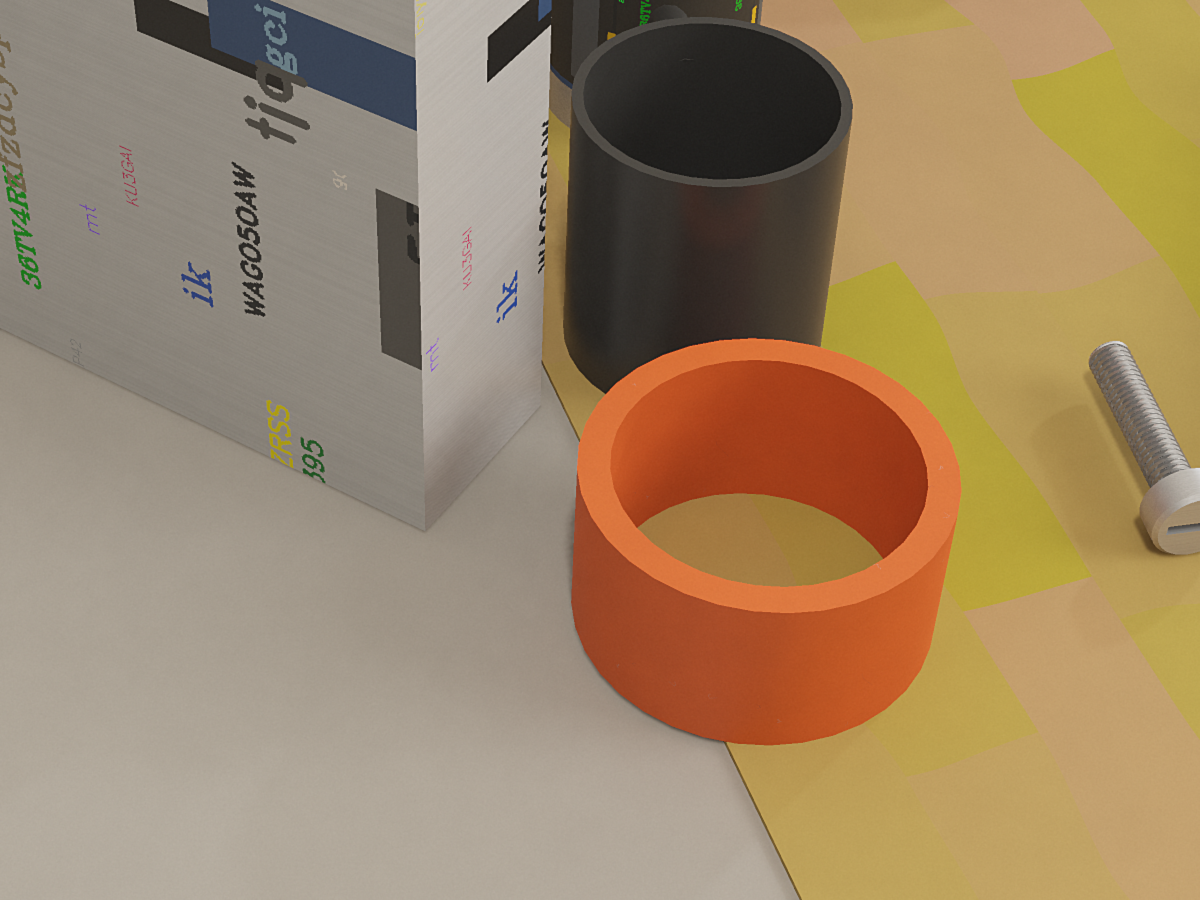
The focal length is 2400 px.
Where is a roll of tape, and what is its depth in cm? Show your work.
Pixel: (774, 447)
Edges: (716, 739), (795, 342)
Size in the image = sqrt((795 - 716)**2 + (739 - 342)**2) = 405 px
Physical size ~ 10.3 cm
Depth = focal length * physical size / size in the image = 2400 * 10.3 / 405 = 61.0 cm
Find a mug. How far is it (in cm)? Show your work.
Pixel: (692, 233)
Edges: (703, 343), (715, 18)
Size in the image = sqrt((715 - 703)**2 + (343 - 18)**2) = 325 px
Physical size ~ 8.9 cm
Depth = focal length * physical size / size in the image = 2400 * 8.9 / 325 = 65.7 cm
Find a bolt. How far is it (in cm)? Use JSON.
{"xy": [1151, 451], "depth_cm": 62.7}
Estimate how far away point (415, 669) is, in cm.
58.8
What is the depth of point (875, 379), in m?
0.595
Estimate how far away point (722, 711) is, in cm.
56.6
